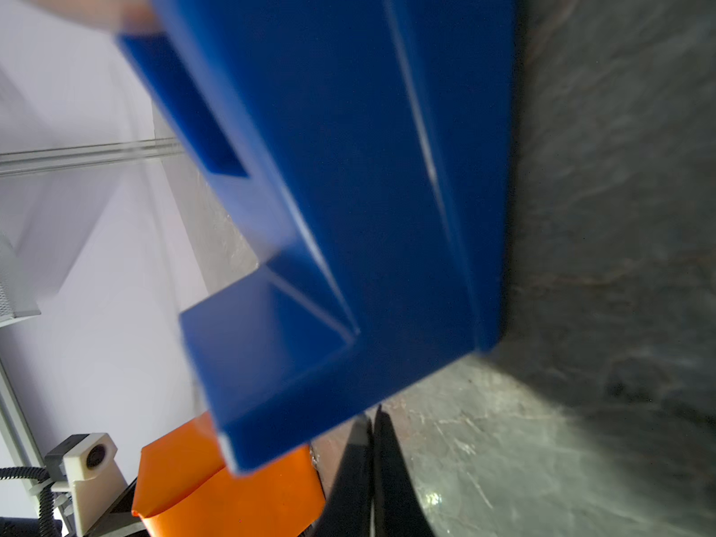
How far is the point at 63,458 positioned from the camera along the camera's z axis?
1.026 feet

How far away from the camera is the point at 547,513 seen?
8.7cm

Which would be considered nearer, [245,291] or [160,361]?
[245,291]

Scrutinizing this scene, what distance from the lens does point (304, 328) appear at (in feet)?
0.19

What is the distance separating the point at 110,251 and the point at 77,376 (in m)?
0.26

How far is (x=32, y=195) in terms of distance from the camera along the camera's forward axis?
65.6 cm

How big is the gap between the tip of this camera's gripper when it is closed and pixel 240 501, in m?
0.25

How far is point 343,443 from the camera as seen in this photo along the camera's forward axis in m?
0.23

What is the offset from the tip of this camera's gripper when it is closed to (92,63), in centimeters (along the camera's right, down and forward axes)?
(-39.4, -33.1, 35.8)

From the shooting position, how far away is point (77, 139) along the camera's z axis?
2.119ft

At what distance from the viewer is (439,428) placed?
11.9 cm

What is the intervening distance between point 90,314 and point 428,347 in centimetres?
87.0

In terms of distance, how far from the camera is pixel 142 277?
72.9cm

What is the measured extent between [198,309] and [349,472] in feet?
0.16

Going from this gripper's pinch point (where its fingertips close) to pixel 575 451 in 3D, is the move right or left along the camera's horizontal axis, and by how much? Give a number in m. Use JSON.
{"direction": "right", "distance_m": 0.050}

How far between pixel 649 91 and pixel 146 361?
2.938 feet

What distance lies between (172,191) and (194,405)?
48.6cm

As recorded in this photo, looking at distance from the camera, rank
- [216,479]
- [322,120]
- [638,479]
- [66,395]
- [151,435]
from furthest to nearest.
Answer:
[151,435] → [66,395] → [216,479] → [638,479] → [322,120]

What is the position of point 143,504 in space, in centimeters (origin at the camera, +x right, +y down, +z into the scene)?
(-16.4, 16.9, 24.5)

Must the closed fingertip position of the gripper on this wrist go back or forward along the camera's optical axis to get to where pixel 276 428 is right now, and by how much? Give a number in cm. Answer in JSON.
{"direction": "back", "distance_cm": 4.7}

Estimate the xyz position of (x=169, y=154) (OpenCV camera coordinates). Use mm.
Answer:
(-340, -194, 557)

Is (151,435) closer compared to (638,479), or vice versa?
(638,479)

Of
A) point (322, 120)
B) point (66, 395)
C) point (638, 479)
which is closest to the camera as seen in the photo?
point (322, 120)

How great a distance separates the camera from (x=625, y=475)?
65mm

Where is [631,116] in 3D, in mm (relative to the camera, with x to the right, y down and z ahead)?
(44, -23, 46)

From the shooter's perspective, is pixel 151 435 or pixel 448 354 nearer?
pixel 448 354

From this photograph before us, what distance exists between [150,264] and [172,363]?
0.740ft
